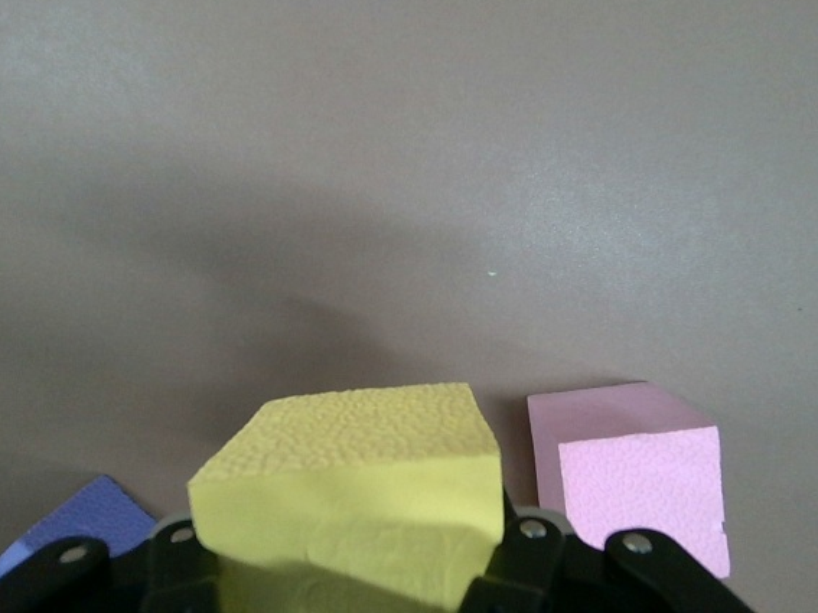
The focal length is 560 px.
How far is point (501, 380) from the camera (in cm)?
26.6
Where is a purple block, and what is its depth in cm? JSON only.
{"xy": [626, 455], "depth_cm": 20.8}
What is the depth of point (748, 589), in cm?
27.0
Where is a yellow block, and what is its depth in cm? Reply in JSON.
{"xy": [351, 501], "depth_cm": 10.0}
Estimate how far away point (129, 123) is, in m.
0.262
